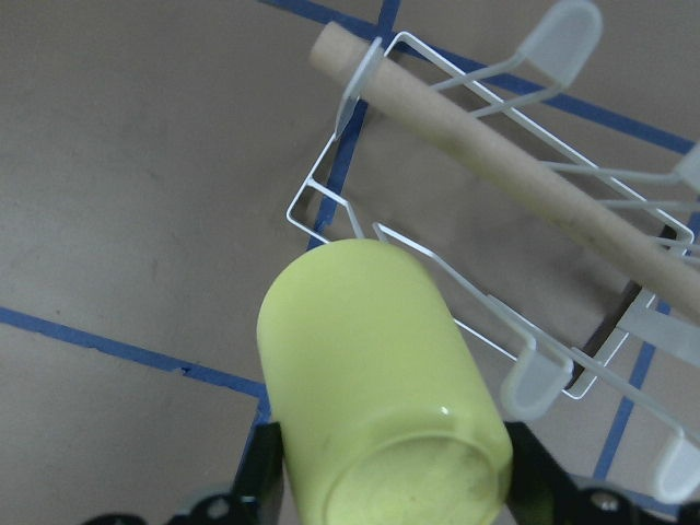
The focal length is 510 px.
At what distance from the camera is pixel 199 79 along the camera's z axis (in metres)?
0.306

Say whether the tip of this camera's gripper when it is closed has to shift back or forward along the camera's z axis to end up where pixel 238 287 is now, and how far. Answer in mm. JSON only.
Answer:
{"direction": "forward", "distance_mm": 164}

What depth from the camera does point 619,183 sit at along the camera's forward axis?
1.065ft

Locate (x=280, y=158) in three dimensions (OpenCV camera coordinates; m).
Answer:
(-0.044, -0.065, 0.314)

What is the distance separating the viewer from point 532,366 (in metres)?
0.190

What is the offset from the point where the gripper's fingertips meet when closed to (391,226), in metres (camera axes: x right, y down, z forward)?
(0.013, -0.080, 0.162)

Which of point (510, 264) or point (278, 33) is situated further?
point (510, 264)

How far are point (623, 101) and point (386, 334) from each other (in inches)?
10.72

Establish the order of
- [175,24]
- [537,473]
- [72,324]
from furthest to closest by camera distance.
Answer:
[72,324] → [175,24] → [537,473]

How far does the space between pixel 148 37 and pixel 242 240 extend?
0.131 metres

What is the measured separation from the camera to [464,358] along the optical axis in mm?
140

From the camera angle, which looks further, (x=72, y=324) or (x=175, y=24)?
(x=72, y=324)

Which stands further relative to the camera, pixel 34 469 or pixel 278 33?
pixel 34 469

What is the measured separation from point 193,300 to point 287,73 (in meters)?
0.152

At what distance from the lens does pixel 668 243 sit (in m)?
0.326

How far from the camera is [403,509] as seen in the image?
0.127 meters

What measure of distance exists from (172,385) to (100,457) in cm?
7.0

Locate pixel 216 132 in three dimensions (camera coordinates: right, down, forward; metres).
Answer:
(-0.083, -0.079, 0.310)

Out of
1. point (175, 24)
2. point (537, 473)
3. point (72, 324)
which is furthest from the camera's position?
point (72, 324)

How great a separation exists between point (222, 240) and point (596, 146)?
24.3 cm

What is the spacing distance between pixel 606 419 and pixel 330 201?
23.9cm

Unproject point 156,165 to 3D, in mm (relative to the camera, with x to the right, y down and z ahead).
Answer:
(-120, -59, 311)

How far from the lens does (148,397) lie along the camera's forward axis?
331 millimetres

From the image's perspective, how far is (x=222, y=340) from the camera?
0.328 meters

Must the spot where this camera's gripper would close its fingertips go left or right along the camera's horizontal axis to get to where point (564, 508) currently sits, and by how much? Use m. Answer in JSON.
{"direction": "right", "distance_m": 0.034}

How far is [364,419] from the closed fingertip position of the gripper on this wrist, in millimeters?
47

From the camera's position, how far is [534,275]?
1.084ft
